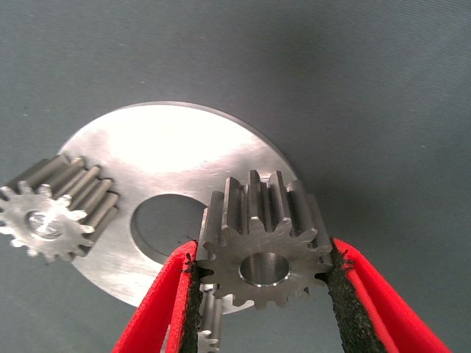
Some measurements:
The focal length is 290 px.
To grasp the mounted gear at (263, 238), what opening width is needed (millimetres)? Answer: Roughly 38 millimetres.
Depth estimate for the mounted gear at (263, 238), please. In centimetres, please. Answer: Roughly 8.0 centimetres.
